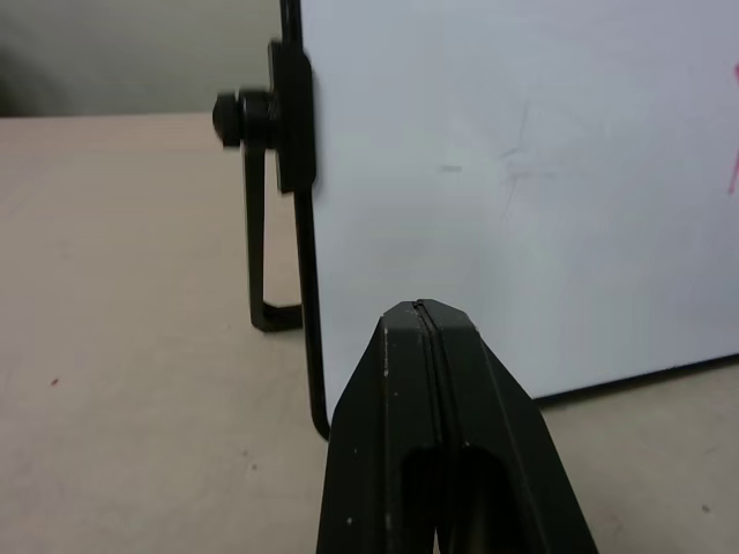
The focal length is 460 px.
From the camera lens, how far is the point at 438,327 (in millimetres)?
76

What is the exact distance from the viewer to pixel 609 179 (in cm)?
14.2

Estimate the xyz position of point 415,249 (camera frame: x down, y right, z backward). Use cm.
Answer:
(-0.8, 1.3, -13.3)

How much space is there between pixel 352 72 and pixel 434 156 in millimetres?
31

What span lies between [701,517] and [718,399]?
0.056 m

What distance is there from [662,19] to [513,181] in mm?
63

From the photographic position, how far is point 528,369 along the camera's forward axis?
0.155 metres

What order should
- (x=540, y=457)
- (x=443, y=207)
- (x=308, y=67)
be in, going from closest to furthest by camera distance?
1. (x=540, y=457)
2. (x=308, y=67)
3. (x=443, y=207)

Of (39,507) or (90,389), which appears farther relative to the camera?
(90,389)

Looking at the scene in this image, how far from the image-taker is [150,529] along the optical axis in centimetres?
13.3

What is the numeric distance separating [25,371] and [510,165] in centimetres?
20.3

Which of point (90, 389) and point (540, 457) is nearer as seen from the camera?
point (540, 457)

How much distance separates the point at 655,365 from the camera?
0.171 m

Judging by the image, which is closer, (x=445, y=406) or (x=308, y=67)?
(x=445, y=406)

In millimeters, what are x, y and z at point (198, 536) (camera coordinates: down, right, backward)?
(75, -50, -132)

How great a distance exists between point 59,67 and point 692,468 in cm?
108.3

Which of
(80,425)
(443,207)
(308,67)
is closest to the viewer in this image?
(308,67)

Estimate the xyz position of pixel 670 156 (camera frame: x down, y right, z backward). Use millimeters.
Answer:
(-39, 96, -144)

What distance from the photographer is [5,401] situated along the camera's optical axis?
0.566 feet

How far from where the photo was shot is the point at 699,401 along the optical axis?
0.563 feet

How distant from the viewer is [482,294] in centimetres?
14.3

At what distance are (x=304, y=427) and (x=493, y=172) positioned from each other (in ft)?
0.353

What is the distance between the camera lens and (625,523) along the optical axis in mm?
134
